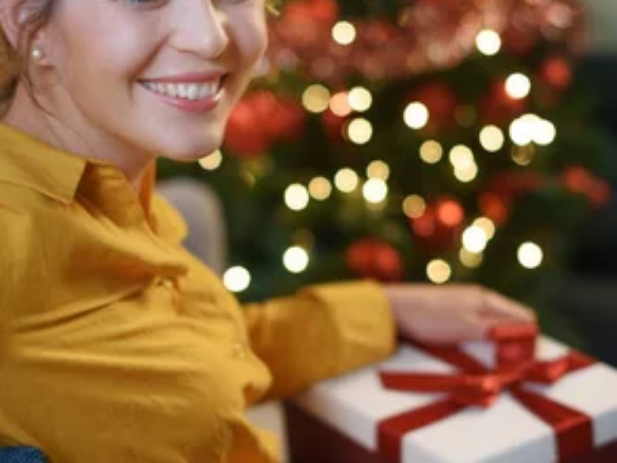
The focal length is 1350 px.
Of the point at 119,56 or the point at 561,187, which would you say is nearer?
the point at 119,56

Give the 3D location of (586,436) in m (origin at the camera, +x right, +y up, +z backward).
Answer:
(0.27, -0.20, -1.31)

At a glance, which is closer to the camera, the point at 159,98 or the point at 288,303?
the point at 159,98

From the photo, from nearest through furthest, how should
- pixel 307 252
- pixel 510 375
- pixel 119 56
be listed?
pixel 119 56 < pixel 510 375 < pixel 307 252

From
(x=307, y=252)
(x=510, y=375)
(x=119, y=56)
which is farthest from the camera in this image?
(x=307, y=252)

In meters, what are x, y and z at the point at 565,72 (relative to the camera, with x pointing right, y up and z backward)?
(0.52, 0.32, -2.76)

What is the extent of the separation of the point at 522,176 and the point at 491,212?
0.11m

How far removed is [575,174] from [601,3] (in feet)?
2.34

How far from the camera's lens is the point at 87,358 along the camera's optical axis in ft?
3.30

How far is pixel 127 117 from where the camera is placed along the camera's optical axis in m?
1.06

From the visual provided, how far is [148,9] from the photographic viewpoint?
103 centimetres

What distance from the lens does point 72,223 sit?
3.31ft

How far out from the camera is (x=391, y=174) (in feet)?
8.84

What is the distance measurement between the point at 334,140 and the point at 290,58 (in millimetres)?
242

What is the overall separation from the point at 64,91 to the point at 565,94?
196cm

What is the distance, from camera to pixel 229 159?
2481mm

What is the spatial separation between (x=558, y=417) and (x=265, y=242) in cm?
121

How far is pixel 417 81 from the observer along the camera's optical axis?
2680 mm

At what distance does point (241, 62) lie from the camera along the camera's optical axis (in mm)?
1103

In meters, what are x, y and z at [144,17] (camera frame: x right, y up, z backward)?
(-0.13, 0.16, -1.03)

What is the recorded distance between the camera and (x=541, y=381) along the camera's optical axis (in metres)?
1.37

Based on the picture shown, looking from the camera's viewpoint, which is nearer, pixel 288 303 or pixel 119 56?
pixel 119 56

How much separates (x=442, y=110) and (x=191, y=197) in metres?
1.01
